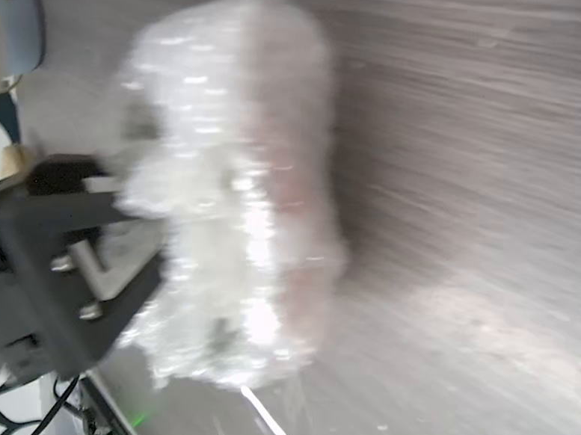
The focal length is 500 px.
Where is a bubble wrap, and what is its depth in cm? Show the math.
Position in the image: (232, 74)
Endpoints: (214, 1), (239, 388)
Size in pixels = √((239 - 214)² + (388 - 1)²) = 388 px
Real size ≈ 12.8 cm
Distance from the camera = focal length · real size / size in pixels = 500 · 12.8 / 388 = 16.5 cm
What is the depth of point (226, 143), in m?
0.156
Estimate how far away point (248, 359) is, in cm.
18.2
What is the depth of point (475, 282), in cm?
18.3
